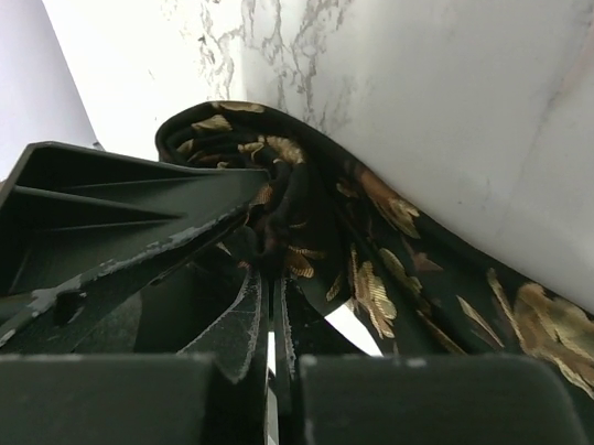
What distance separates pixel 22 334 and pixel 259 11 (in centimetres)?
11.9

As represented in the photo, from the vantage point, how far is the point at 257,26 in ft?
0.487

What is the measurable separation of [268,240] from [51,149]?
0.077 meters

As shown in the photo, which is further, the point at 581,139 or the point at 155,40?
the point at 155,40

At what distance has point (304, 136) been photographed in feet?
0.489

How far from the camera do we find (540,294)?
0.099m

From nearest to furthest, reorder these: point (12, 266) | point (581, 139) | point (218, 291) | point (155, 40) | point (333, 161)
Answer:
point (581, 139) → point (12, 266) → point (333, 161) → point (218, 291) → point (155, 40)

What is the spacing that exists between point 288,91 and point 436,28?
0.067 meters

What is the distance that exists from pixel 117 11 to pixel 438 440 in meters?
0.313

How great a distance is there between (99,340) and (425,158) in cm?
11.7

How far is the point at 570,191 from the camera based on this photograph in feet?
0.280

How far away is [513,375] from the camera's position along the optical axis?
0.034 metres

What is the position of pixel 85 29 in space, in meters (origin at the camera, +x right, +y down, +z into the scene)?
(-0.188, -0.172, 0.370)

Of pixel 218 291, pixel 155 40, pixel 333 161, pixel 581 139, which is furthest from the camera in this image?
pixel 155 40

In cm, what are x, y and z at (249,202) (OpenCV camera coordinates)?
(-1.6, -0.7, 14.0)

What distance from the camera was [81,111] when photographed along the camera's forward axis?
2.093 ft

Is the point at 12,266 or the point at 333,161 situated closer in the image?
the point at 12,266

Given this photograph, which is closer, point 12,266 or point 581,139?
point 581,139

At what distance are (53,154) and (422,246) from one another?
12.0 cm

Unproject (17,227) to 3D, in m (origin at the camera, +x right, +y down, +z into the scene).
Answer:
(-0.080, 0.001, 0.118)

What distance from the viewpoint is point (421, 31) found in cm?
9.6

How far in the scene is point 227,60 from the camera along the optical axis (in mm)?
178

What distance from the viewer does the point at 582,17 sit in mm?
71
